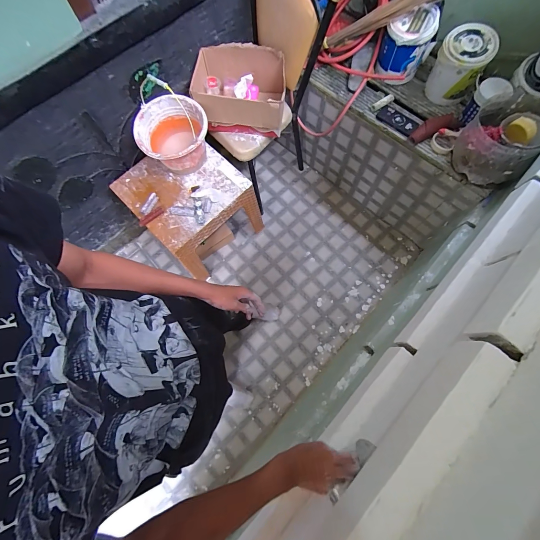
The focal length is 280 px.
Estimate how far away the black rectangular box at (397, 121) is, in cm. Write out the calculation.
Endpoints: (379, 109), (414, 130)
Physical span ≈ 16.6 cm
Span in the image = √((414 − 379)² + (130 − 109)²) = 41 px
Depth = focal length × physical span ÷ span in the image = 280 × 16.6 ÷ 41 = 113.4 cm
